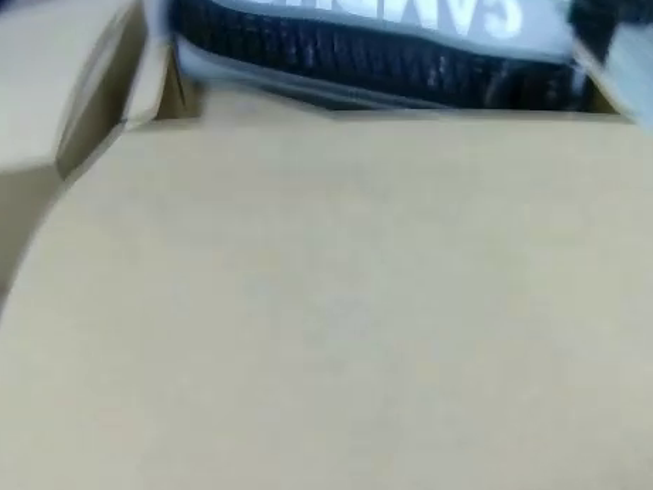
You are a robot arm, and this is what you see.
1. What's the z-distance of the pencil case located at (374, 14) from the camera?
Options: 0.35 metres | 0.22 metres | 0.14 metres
0.22 metres
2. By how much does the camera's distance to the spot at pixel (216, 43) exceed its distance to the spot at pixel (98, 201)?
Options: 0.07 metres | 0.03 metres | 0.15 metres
0.07 metres
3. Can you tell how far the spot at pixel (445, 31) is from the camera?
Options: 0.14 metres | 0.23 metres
0.23 metres
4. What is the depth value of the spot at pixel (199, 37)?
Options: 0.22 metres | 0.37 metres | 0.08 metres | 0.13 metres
0.22 metres
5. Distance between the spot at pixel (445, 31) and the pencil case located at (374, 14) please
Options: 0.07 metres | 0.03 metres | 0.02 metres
0.03 metres
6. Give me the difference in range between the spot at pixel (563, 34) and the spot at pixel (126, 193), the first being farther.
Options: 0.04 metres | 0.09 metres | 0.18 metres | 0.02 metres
0.09 metres
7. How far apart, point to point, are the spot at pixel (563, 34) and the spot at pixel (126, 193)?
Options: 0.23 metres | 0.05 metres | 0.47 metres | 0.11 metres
0.23 metres
